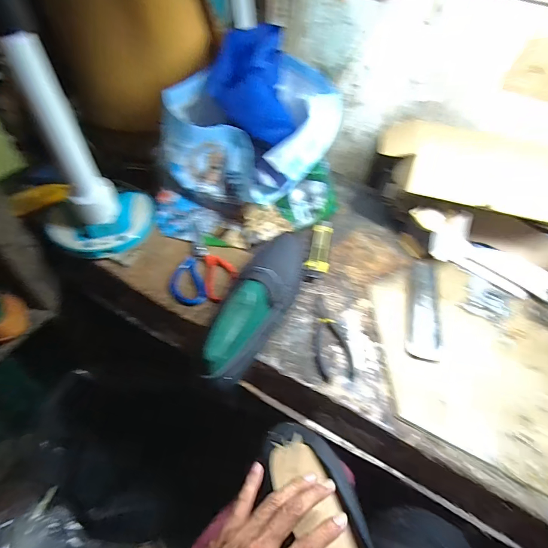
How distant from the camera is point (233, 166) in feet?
2.081

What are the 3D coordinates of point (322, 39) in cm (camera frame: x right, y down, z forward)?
(10.4, -50.7, 75.1)

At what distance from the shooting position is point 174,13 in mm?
625

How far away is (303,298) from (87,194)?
396mm

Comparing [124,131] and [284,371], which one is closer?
[284,371]

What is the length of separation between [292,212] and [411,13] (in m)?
0.434

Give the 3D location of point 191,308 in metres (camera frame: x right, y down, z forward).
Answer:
(-0.138, 0.058, 0.585)

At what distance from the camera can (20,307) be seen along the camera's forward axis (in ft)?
2.147

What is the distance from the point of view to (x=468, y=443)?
1.535 feet

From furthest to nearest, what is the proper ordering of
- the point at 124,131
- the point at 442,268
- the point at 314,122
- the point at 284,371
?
the point at 124,131 > the point at 442,268 > the point at 314,122 > the point at 284,371

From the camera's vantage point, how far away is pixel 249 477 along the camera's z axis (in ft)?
1.322

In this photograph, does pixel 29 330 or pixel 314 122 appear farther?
pixel 29 330

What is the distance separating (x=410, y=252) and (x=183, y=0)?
0.626m

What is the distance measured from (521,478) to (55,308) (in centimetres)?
83.7

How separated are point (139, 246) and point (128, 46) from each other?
359 mm

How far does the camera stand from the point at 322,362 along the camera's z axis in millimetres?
534

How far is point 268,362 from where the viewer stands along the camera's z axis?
53.0 centimetres

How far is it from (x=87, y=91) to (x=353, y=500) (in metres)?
0.797

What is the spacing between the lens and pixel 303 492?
1.199 ft

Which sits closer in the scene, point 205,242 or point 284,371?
point 284,371

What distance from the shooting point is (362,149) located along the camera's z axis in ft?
2.835

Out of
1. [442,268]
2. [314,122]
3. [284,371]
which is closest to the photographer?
[284,371]

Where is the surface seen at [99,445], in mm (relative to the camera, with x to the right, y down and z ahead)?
(-396, 389, 788)
